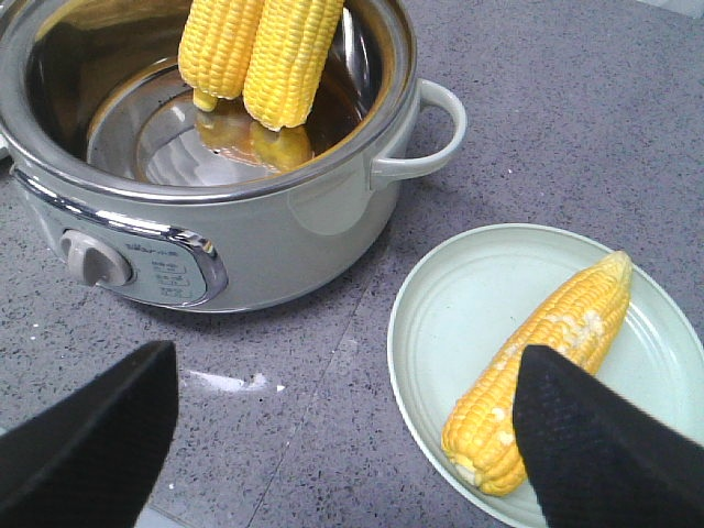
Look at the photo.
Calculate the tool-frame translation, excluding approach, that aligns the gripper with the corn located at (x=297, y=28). Left 3.1 cm, then up 7.6 cm
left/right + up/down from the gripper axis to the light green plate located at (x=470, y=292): Right 8.4 cm, then down 9.4 cm
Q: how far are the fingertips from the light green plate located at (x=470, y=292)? 26.9 cm
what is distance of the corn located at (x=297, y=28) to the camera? 33.5 cm
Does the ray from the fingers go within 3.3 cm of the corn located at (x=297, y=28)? No
